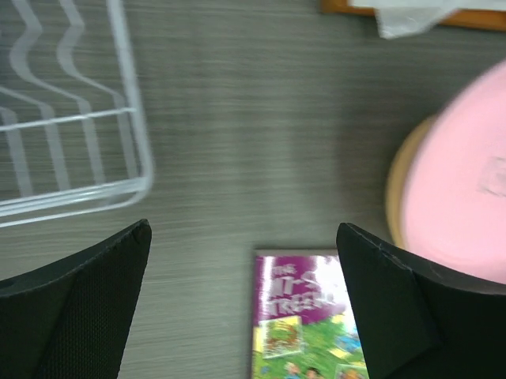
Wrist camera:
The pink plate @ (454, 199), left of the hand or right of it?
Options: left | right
right

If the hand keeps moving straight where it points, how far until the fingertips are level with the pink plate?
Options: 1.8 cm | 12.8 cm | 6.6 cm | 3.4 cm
6.6 cm

